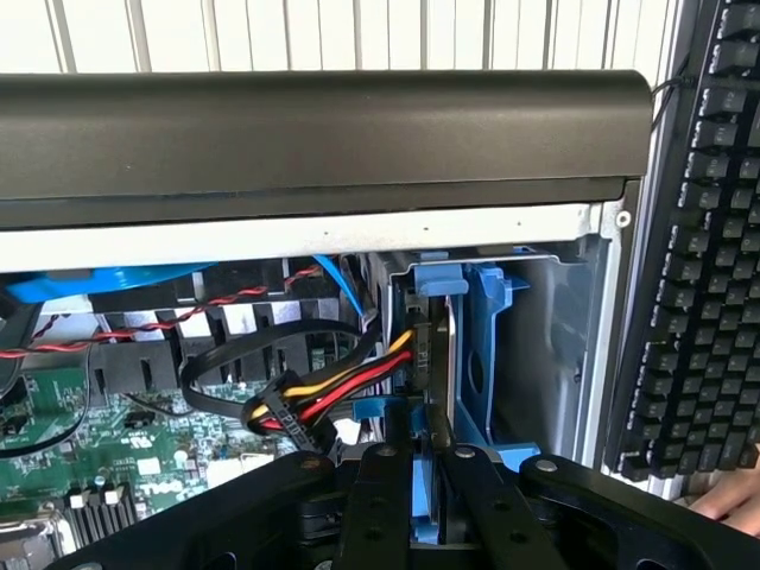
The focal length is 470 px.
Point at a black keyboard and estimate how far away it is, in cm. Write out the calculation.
Pixel: (684, 418)
Edge pixels: (682, 90), (682, 474)
Size in pixels = 474 - 90 = 384 px
Actual size ~ 28.9 cm
Distance from the camera = focal length * actual size / size in pixels = 470 * 28.9 / 384 = 35.4 cm
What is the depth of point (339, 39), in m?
0.28
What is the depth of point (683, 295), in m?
0.31
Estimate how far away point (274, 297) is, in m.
0.20
